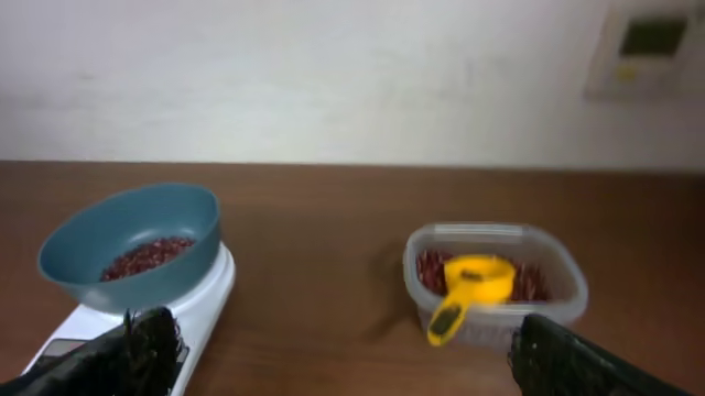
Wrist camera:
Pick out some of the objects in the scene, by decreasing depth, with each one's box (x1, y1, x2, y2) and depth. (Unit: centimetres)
1. white wall thermostat: [586, 0, 704, 98]; 52.5 cm
2. red bean: [100, 237, 195, 282]; 41.1 cm
3. blue bowl: [39, 183, 220, 314]; 37.2 cm
4. white kitchen scale: [23, 243, 236, 396]; 36.7 cm
5. red bean: [416, 250, 551, 301]; 36.6 cm
6. yellow measuring scoop: [427, 255, 516, 346]; 34.3 cm
7. clear plastic container: [403, 223, 588, 351]; 32.0 cm

